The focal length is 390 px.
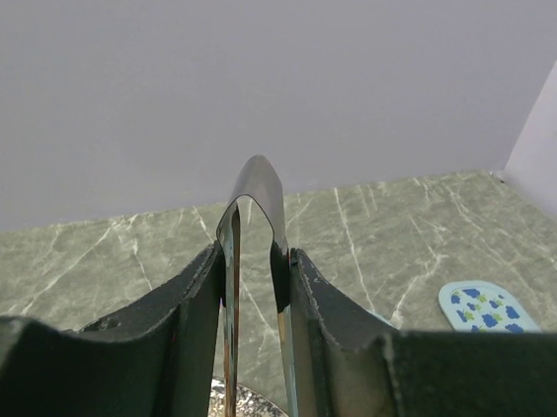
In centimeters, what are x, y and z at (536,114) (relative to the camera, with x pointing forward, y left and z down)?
(70.2, -46.9, -17.1)

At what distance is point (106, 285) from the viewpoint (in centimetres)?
46.4

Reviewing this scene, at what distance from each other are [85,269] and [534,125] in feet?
2.570

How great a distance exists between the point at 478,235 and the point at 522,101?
28.4 cm

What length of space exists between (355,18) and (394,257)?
32.9 centimetres

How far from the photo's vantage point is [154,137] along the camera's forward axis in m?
0.524

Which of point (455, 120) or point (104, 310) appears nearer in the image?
point (104, 310)

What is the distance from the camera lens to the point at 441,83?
2.020ft

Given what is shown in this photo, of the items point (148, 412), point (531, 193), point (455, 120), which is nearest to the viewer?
point (148, 412)

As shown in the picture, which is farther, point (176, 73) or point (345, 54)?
point (345, 54)

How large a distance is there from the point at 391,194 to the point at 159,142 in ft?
1.275

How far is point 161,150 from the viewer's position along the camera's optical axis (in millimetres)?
538

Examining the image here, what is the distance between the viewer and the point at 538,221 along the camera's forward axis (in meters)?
0.637

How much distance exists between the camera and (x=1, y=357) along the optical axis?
0.032 meters

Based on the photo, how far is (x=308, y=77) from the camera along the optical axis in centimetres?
54.3

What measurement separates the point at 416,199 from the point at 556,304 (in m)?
0.248

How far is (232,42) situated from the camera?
1.589 ft

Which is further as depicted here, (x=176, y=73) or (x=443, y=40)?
(x=443, y=40)

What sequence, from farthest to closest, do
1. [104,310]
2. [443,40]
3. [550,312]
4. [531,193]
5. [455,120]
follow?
[531,193], [455,120], [443,40], [550,312], [104,310]

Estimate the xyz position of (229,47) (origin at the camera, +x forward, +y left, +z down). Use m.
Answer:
(0.487, 0.062, -0.204)

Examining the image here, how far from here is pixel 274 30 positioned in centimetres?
49.0

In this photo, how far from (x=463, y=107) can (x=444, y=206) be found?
17.3 cm

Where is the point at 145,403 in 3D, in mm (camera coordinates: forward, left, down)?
(59, 21, 30)
